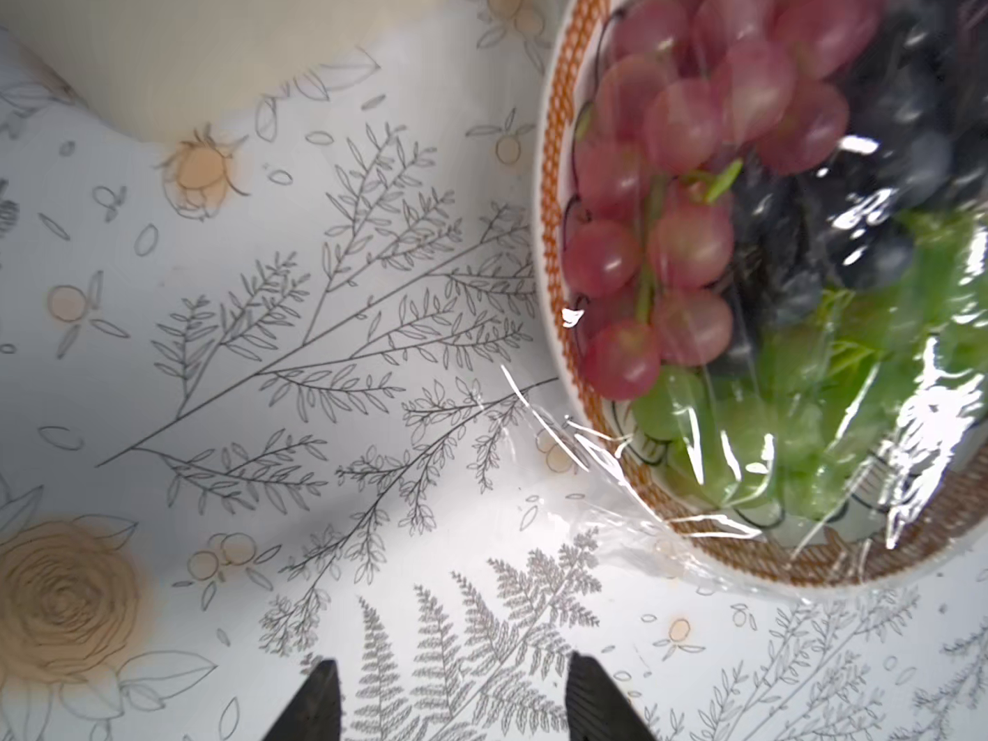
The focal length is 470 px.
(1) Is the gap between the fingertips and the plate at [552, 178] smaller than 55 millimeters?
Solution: nope
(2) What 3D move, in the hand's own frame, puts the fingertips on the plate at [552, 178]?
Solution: 25 millimeters to the right, 84 millimeters up, 65 millimeters forward
